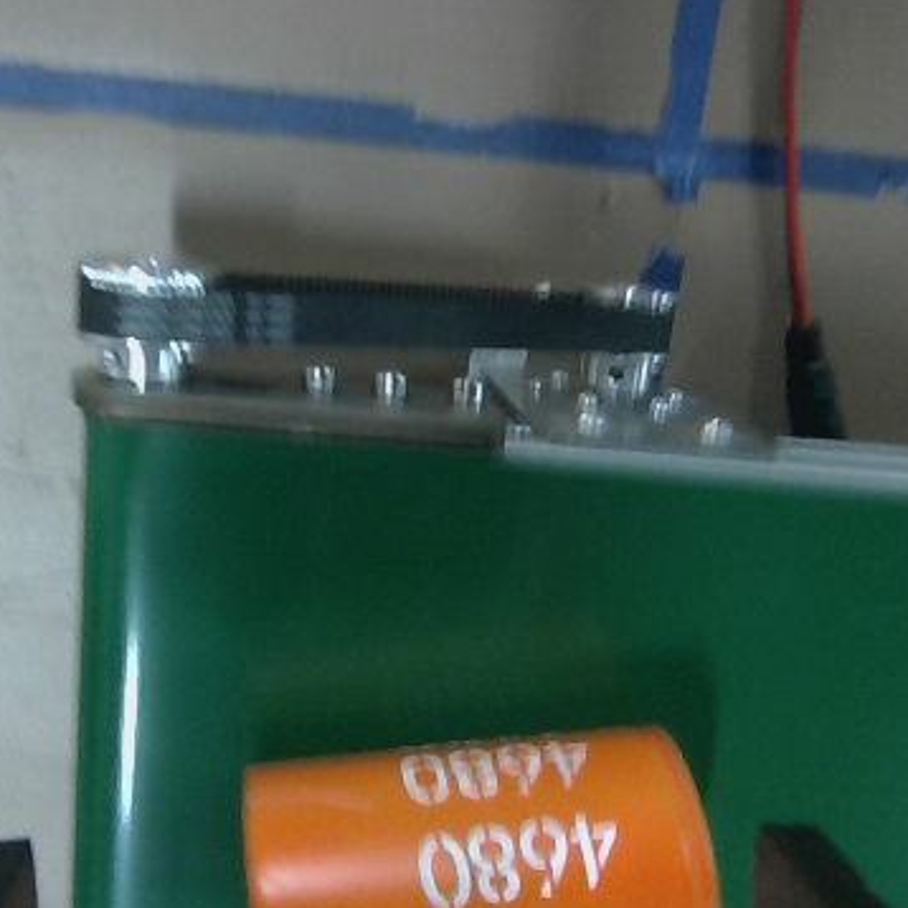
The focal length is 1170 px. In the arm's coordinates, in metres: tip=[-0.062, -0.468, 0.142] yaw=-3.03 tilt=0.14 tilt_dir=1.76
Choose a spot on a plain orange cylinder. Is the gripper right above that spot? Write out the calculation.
Plain orange cylinder: pixel (503, 876)
Where the gripper would land: (350, 625)
Gap right in the picture ~ 0.025 m
Gap up in the picture ~ -0.034 m
Picture right, in the arm's axes = (cos(yaw), sin(yaw)) = (cos(-3.03), sin(-3.03)) = (-0.994, -0.111)
Picture up, in the arm's axes = (-sin(yaw), cos(yaw)) = (0.111, -0.994)
Move = gap right * picture right + gap up * picture up = 0.025 * (-0.994, -0.111) + (-0.034) * (0.111, -0.994) = (-0.029, 0.031) m
New position = tip + move = (-0.062, -0.468) + (-0.029, 0.031) = (-0.091, -0.437) m
Length of the move = sqrt((-0.029)**2 + 0.031**2) = 0.042 m
Lined up (within 0.02 m)? 0.042 >= 0.02, so no
